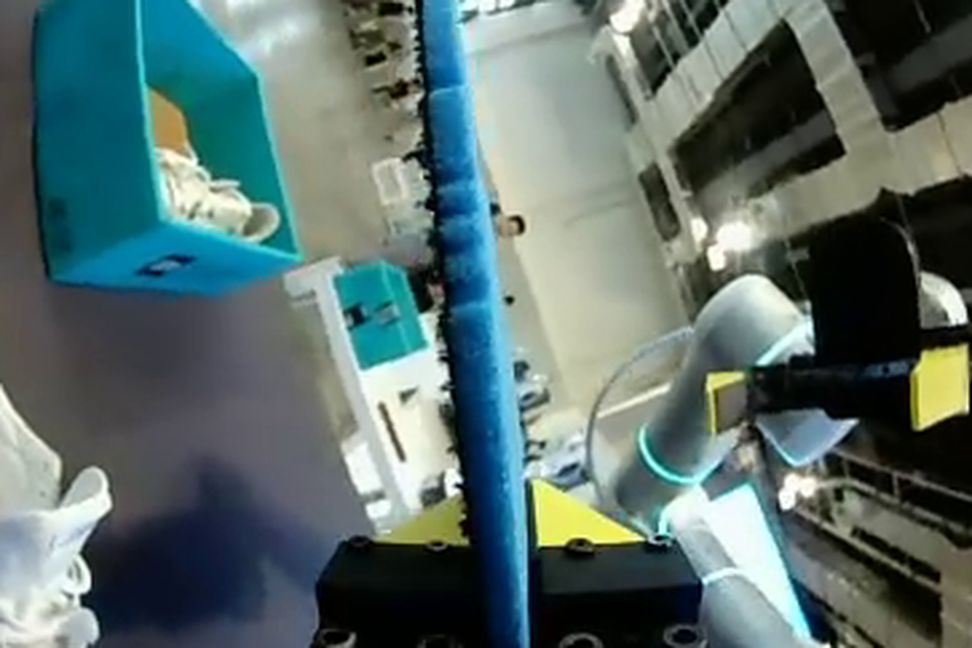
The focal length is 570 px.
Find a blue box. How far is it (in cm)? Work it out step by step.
Location: (373, 287)
Opposite edges: (366, 267), (395, 359)
Apparent size = √((395 − 366)² + (359 − 267)²) = 96 px
Physical size ≈ 27.7 cm
Distance = focal length × physical size ÷ apparent size = 570 × 27.7 ÷ 96 = 164.5 cm
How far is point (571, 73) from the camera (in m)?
8.837
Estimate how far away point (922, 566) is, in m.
4.994
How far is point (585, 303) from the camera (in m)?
8.241
